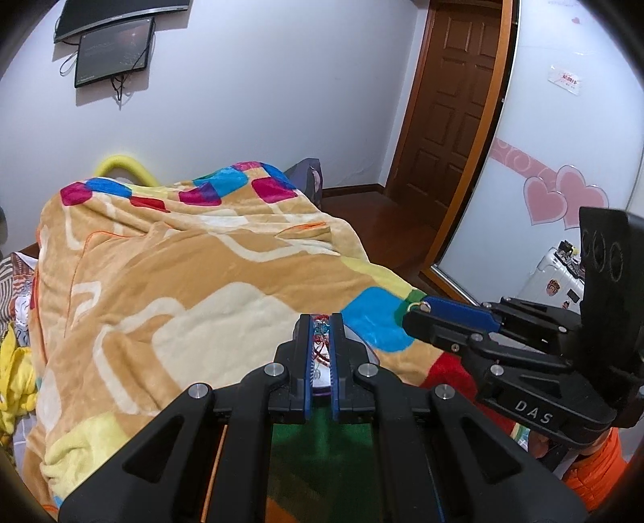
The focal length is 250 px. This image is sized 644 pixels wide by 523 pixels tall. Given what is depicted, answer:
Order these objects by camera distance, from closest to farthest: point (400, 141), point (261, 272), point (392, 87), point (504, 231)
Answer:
point (261, 272) → point (504, 231) → point (392, 87) → point (400, 141)

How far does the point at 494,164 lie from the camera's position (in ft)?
2.811

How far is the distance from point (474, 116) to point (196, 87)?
1.743 metres

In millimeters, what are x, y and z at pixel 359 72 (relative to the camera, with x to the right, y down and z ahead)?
(258, -1314, 1364)

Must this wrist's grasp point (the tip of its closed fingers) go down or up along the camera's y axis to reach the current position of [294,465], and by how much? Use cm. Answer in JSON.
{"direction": "down", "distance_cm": 13.8}

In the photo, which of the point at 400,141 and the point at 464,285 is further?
the point at 400,141

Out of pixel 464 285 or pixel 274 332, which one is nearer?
pixel 274 332

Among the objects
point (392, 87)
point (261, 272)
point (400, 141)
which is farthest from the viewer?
point (400, 141)

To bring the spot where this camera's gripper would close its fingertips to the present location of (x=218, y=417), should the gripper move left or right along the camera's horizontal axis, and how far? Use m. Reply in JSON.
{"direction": "left", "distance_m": 0.033}

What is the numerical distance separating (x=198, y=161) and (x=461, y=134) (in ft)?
5.728

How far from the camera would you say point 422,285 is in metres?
1.298

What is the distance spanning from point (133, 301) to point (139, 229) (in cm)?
25.9

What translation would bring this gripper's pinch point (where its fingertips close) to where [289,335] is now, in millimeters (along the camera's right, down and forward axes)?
(-38, 53, 145)

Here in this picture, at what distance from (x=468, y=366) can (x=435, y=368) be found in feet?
0.586

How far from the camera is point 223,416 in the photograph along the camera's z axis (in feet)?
0.207

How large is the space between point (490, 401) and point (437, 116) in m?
2.023

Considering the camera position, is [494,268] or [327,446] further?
[494,268]

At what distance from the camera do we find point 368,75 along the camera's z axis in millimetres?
1412

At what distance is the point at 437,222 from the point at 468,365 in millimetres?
1950

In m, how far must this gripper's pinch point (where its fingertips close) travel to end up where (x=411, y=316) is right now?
0.054

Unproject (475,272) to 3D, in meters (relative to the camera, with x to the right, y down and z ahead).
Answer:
(0.771, 0.064, 1.081)

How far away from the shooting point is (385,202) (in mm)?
2142

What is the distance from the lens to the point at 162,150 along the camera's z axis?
1012 millimetres

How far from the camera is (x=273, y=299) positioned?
0.312m

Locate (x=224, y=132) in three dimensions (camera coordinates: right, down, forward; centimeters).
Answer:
(-54.5, -70.5, 117.4)

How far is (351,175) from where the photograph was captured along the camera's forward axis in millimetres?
1977

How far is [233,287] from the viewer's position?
1.000ft
